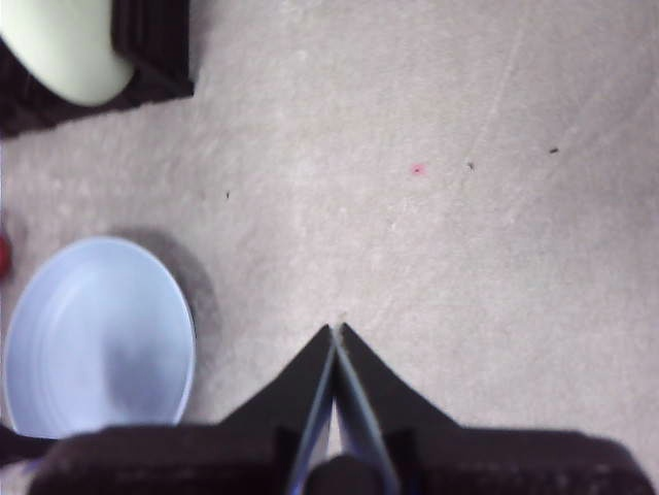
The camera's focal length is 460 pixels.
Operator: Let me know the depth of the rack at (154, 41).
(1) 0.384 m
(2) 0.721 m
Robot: 1
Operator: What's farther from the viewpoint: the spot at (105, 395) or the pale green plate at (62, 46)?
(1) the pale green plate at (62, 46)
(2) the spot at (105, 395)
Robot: 2
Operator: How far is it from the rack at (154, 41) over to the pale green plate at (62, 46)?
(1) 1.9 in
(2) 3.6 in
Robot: 2
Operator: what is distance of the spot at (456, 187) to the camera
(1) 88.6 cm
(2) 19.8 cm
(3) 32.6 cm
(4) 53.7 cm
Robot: 3
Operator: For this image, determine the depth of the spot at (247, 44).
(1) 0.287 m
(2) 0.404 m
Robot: 2
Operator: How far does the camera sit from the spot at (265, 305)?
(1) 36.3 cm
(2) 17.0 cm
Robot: 1
